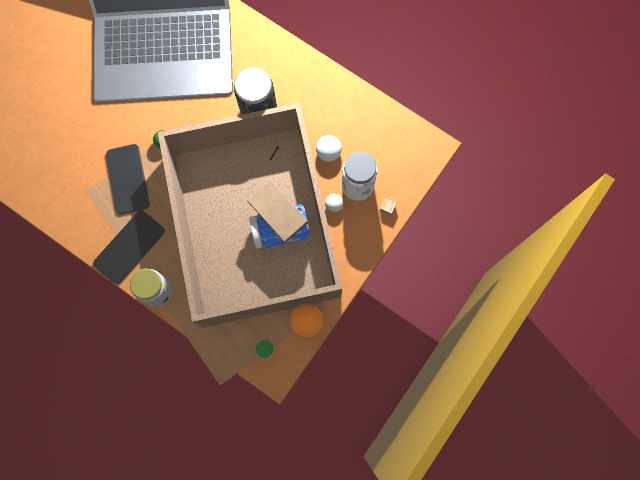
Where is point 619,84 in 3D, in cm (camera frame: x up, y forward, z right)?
(54.1, 255.7, 104.3)

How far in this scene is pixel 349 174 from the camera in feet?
4.84

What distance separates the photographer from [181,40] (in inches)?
66.02

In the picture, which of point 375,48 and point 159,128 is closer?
point 159,128

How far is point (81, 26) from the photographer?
1702 millimetres

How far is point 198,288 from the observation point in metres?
1.54

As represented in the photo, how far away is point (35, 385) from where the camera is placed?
2355 mm

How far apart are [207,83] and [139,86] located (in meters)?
0.15

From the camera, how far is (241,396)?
234.1 cm

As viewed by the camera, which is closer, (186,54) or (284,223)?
(284,223)

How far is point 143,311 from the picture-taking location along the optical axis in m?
2.40

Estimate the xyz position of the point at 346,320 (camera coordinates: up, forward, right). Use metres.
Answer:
(-0.262, 2.390, 0.086)

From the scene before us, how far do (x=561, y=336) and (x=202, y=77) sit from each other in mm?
1436

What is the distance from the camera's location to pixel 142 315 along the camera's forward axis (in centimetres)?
240.0

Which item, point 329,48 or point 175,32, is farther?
point 329,48

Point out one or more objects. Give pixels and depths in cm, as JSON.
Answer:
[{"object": "ball", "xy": [264, 349], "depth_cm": 149.7}]

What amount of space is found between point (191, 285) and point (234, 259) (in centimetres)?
15.2

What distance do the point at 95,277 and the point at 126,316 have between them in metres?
0.17
